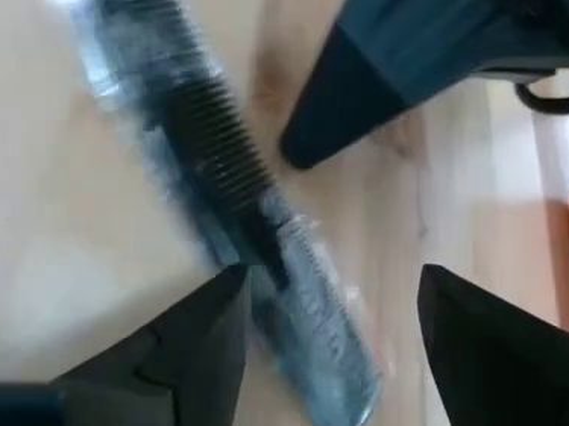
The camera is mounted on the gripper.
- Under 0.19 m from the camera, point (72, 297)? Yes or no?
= yes
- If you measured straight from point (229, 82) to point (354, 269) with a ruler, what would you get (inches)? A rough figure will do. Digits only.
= 2
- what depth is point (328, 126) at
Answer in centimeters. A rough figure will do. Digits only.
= 12
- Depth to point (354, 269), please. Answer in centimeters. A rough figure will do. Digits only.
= 14
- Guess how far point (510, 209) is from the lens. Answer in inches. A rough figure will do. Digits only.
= 8
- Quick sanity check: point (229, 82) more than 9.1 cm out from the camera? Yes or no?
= yes
